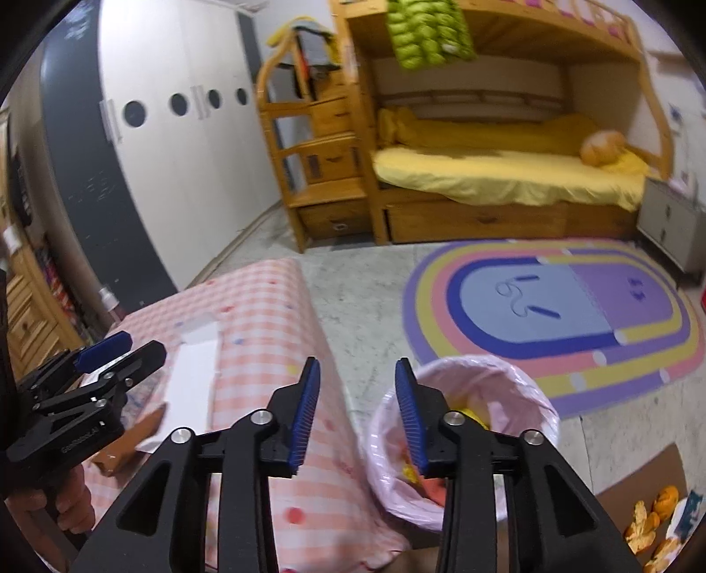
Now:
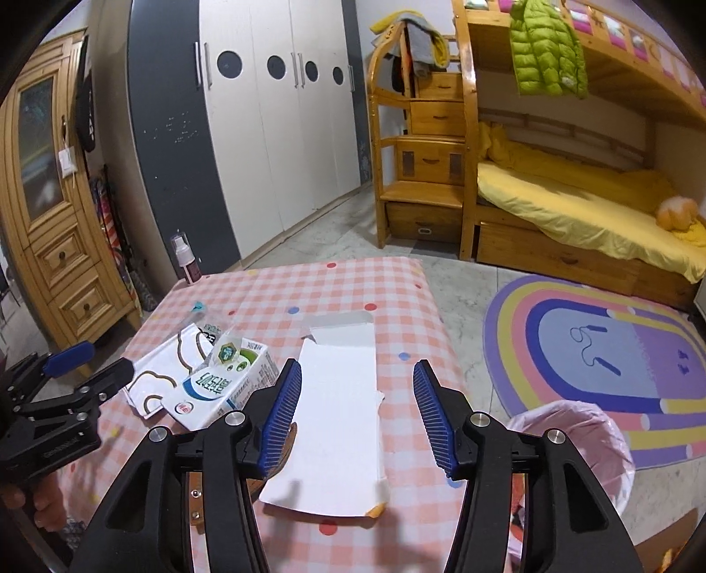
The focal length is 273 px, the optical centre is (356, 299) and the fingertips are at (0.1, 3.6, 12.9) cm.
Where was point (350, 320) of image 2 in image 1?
[204, 323]
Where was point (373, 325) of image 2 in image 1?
[218, 323]
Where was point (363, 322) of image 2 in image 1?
[210, 323]
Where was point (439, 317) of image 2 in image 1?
[286, 305]
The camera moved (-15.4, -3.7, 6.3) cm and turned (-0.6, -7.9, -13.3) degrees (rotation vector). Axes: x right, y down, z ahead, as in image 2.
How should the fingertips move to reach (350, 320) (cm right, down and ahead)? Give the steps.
In image 1: (204, 323)
Lens distortion: too large to triangulate
Depth by eye ≈ 28.9 cm
Right of the camera = (x - centre x) × depth / focal length = (350 - 356) × 28.9 / 273 = -0.6 cm
Down from the camera = (y - centre y) × depth / focal length = (320 - 299) × 28.9 / 273 = 2.2 cm
Offset = (right, down, depth) - fingertips = (-0.6, 2.2, 28.9) - (0.1, 3.6, 12.9) = (-0.7, -1.4, 16.0) cm
Between the fingers? no
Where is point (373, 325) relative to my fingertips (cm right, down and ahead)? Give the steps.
In image 1: (218, 323)
Lens distortion: too large to triangulate
Depth by eye ≈ 30.7 cm
Right of the camera = (x - centre x) × depth / focal length = (373 - 356) × 30.7 / 273 = 1.9 cm
Down from the camera = (y - centre y) × depth / focal length = (325 - 299) × 30.7 / 273 = 2.9 cm
Offset = (right, down, depth) - fingertips = (1.9, 2.9, 30.7) - (0.1, 3.6, 12.9) = (1.8, -0.7, 17.8) cm
Between the fingers? no
